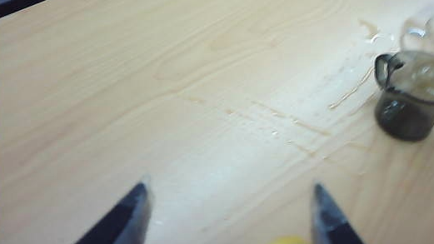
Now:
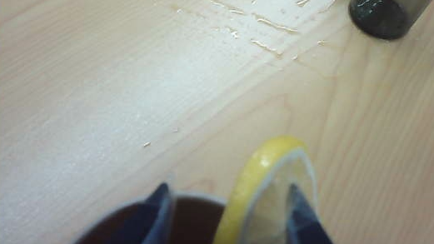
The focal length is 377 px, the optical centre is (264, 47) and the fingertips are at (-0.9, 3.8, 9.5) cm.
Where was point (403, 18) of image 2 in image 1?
[423, 122]
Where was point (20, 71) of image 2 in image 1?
[116, 164]
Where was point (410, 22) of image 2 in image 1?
[429, 126]
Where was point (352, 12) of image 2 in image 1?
[377, 115]
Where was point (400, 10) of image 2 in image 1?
[419, 115]
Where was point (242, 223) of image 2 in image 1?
out of view
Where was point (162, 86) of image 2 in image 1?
[217, 179]
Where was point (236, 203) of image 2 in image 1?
out of view
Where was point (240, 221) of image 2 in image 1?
out of view
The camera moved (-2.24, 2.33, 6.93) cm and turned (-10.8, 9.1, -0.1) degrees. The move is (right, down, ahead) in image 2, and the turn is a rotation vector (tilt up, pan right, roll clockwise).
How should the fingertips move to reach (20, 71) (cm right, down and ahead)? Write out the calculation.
In image 1: (116, 164)
Lens distortion: small
Corrected for the turn = (116, 164) rotated by (10.8, -9.1, 0.1) degrees = (49, 95)
Parallax in x = 49 - 20 = 29 px
Pixels from centre = 49 - 264 = -215 px
Depth = (focal length * move right - pixels from centre * move ahead) / parallax = (377 * (-2.24) - (-215) * 6.93) / 29 = (-844.48 - (-1489.95)) / 29 = 645.47 / 29 = 22.3 cm
Right of the camera = (x - centre x) * depth / focal length = (20 - 264) * 22.3 / 377 = -14.4 cm
Down from the camera = (y - centre y) * depth / focal length = (71 - 47) * 22.3 / 377 = 1.4 cm
From the fingertips = (right, down, depth) - fingertips = (-14.4, 1.4, 22.3) - (-0.9, 3.8, 9.5) = (-13.5, -2.4, 12.8) cm
Between the fingers? no
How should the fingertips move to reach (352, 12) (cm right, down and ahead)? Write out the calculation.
In image 1: (377, 115)
Lens distortion: small
Corrected for the turn = (377, 115) rotated by (10.8, -9.1, 0.1) degrees = (313, 42)
Parallax in x = 313 - 352 = -39 px
Pixels from centre = 313 - 264 = 49 px
Depth = (focal length * move right - pixels from centre * move ahead) / parallax = (377 * (-2.24) - 49 * 6.93) / (-39) = (-844.48 - 339.57) / (-39) = -1184.05 / (-39) = 30.4 cm
Right of the camera = (x - centre x) * depth / focal length = (352 - 264) * 30.4 / 377 = 7.1 cm
Down from the camera = (y - centre y) * depth / focal length = (12 - 47) * 30.4 / 377 = -2.8 cm
From the fingertips = (right, down, depth) - fingertips = (7.1, -2.8, 30.4) - (-0.9, 3.8, 9.5) = (8.0, -6.6, 20.9) cm
Between the fingers? no
